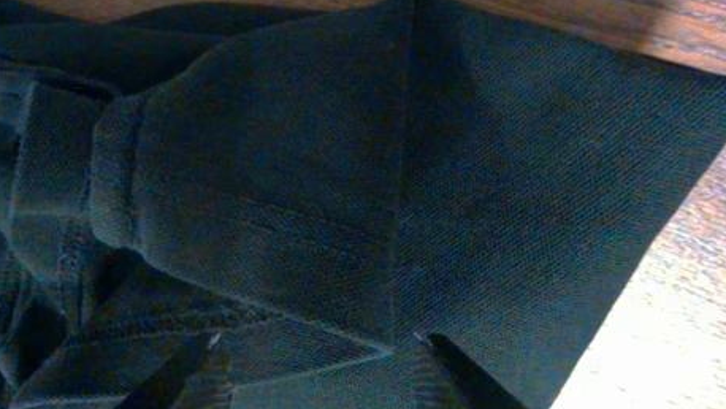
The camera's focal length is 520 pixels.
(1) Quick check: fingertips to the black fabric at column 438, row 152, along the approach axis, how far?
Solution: 3.4 centimetres
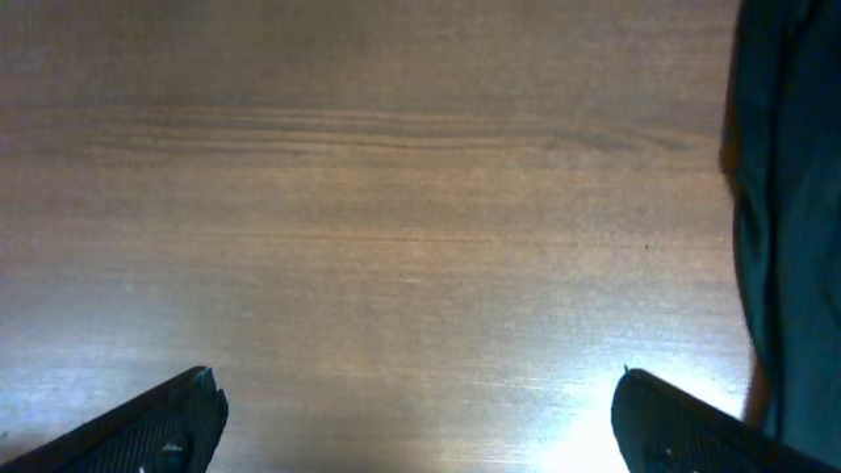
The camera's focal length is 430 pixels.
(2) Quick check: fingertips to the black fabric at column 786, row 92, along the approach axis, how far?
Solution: 24.0 centimetres
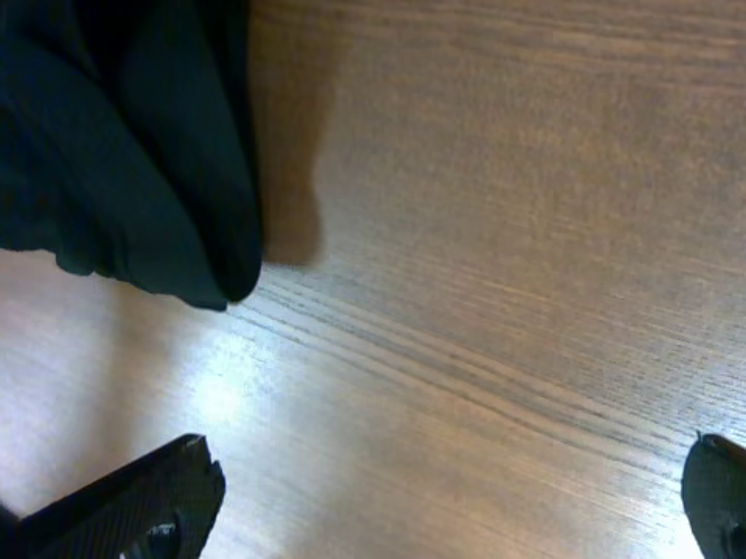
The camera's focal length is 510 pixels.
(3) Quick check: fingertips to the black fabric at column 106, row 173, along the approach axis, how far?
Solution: 18.6 centimetres
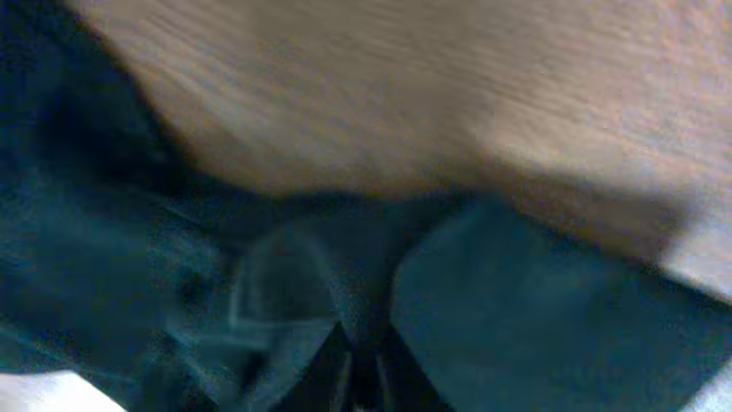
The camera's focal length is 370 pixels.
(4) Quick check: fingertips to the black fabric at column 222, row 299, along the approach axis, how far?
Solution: 4.8 centimetres
